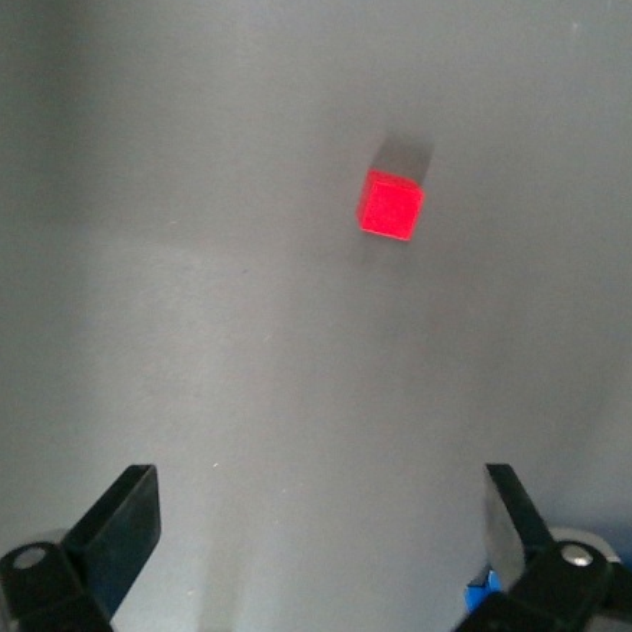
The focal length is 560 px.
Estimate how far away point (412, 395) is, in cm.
49.0
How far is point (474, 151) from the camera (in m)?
0.40
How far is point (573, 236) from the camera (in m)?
0.44
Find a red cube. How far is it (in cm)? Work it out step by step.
Pixel: (392, 199)
Edge pixels: (361, 197), (418, 213)
Apparent size = √((418 − 361)² + (213 − 197)²) = 59 px
Actual size ≈ 4.0 cm
Distance from the camera = focal length × actual size / apparent size = 560 × 4.0 / 59 = 38.0 cm
